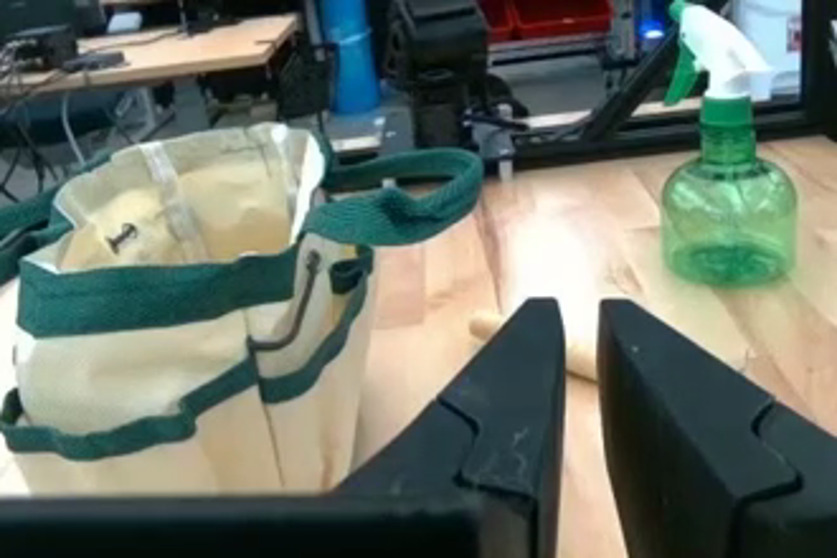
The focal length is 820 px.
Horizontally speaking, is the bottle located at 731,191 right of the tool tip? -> yes
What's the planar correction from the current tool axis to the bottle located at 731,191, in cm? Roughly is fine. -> 12 centimeters to the right, 11 centimeters down
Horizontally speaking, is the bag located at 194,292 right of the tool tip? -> no
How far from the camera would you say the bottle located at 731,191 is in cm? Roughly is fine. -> 50 centimeters
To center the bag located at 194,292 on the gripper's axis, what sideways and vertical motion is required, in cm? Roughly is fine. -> 11 centimeters to the left, 6 centimeters down
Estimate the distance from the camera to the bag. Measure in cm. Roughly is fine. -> 26 centimeters
